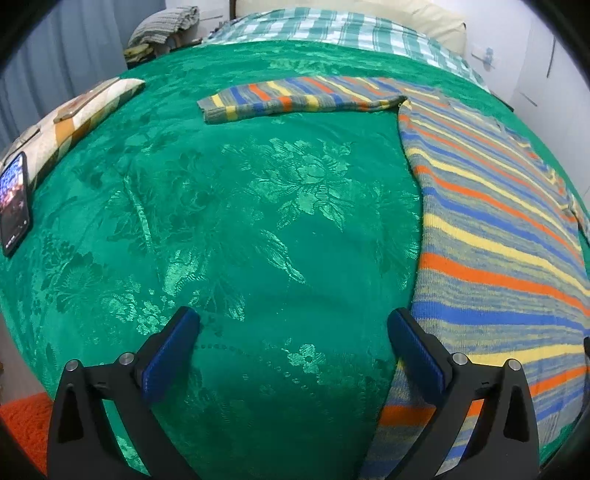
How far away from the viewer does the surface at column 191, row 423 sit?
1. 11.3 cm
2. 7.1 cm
2. 7.1 cm
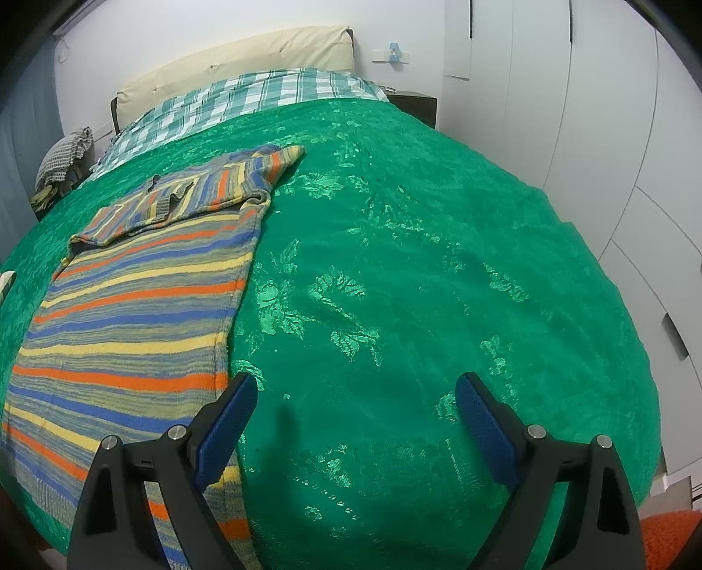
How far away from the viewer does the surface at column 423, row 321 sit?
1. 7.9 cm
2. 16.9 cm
2. 16.9 cm
